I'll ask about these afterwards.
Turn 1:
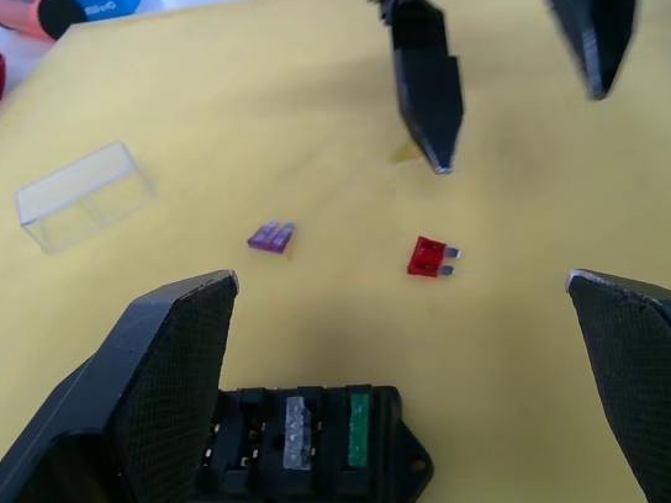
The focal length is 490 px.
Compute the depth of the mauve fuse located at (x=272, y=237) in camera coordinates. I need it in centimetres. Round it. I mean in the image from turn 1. 23 centimetres
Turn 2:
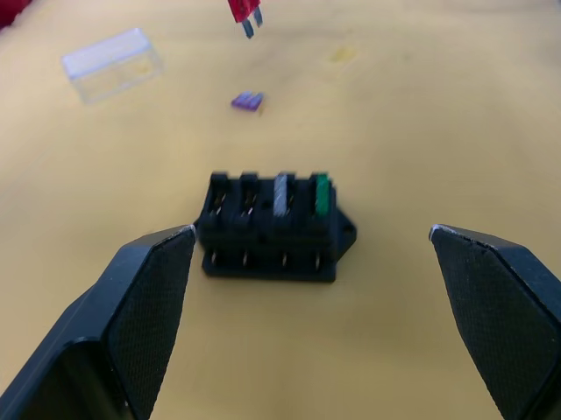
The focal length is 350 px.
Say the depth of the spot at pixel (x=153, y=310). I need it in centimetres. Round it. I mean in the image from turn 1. 8 centimetres
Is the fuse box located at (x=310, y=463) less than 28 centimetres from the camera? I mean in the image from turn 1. yes
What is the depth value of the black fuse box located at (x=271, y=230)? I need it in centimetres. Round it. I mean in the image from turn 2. 15 centimetres
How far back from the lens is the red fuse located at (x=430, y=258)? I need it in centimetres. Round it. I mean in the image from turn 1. 20 centimetres
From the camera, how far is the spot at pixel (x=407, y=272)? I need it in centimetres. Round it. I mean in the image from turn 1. 20 centimetres
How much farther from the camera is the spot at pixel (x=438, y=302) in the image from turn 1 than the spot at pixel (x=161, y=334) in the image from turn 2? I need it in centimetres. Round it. 11 centimetres
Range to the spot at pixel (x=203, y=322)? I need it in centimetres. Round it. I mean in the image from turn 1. 9 centimetres
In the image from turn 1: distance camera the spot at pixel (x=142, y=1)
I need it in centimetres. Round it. 54 centimetres
